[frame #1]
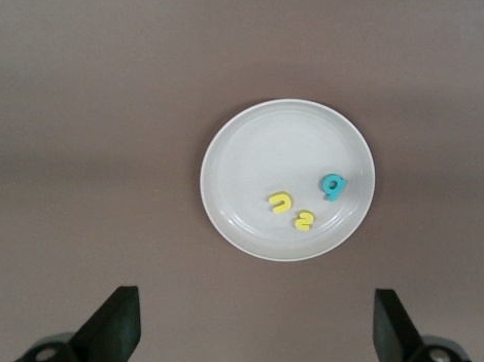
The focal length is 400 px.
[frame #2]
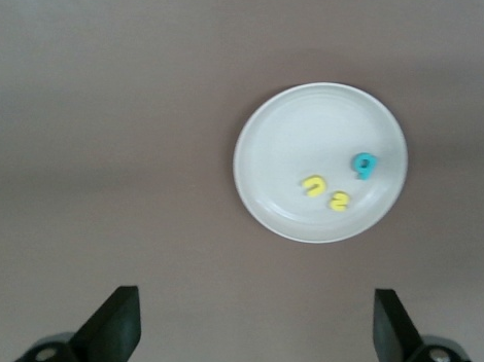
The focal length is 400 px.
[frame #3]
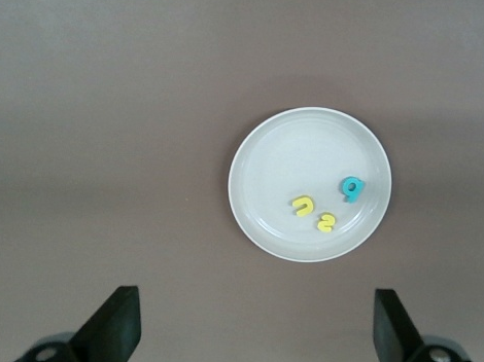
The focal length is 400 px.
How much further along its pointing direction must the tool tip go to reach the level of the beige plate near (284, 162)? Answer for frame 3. About 13.1 in.
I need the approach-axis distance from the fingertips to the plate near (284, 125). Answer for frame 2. About 12.1 in.
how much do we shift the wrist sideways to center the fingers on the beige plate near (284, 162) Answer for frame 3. Right by 0.4 in.
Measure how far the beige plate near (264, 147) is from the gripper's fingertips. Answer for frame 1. About 11.8 in.
